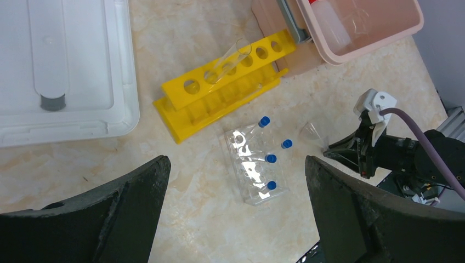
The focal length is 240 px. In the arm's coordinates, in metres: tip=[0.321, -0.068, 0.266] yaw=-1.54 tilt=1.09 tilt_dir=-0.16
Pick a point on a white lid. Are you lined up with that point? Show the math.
White lid: pixel (68, 71)
Spot straight below the gripper: (184, 170)
Gap right in the image ≈ -0.172 m
Gap up in the image ≈ 0.139 m
Image right, in the arm's axes = (cos(yaw), sin(yaw)) = (cos(-1.54), sin(-1.54)) = (0.031, -1.000)
Image up, in the arm's axes = (-sin(yaw), cos(yaw)) = (1.000, 0.031)
Move = gap right × image right + gap up × image up = -0.172 × (0.031, -1.000) + 0.139 × (1.000, 0.031) = (0.134, 0.176) m
Goal = tip + move = (0.321, -0.068) + (0.134, 0.176) = (0.455, 0.108) m
Length of the move = √(0.134² + 0.176²) = 0.221 m
Lined up (within 0.02 m)? 0.221 ≥ 0.02, so no
